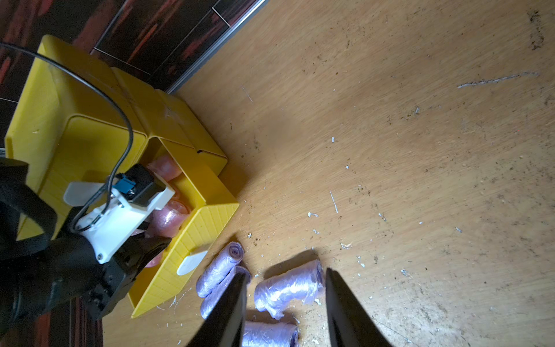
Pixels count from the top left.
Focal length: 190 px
the lavender roll @ x=230, y=257 distance along gripper axis ... 16.3 cm
the lavender roll @ x=230, y=257 side-to-side offset ... left by 8.5 cm
